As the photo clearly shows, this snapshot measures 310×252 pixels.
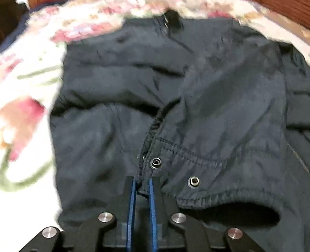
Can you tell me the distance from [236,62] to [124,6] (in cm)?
76.9

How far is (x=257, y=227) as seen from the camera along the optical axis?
0.104 m

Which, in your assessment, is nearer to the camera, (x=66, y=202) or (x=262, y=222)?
(x=262, y=222)

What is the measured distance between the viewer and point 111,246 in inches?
2.25

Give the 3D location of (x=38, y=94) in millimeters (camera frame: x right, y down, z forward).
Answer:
(-197, -57, 264)

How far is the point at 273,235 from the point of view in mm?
97

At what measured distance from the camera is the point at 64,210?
0.134m

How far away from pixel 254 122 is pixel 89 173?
0.506 ft

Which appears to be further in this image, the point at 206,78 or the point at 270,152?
the point at 206,78

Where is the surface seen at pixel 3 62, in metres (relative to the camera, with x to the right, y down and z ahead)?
(-0.499, -0.226, 0.430)

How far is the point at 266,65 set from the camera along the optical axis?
0.199 metres

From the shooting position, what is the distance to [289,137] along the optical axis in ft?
0.518

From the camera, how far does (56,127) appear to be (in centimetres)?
20.2

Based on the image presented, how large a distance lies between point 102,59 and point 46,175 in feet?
0.639

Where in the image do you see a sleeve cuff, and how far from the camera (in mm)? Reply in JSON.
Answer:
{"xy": [177, 176], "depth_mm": 121}

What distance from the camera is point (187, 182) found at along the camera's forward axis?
118 millimetres

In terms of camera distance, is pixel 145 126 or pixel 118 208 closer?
pixel 118 208

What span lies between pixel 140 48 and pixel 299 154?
0.265 m
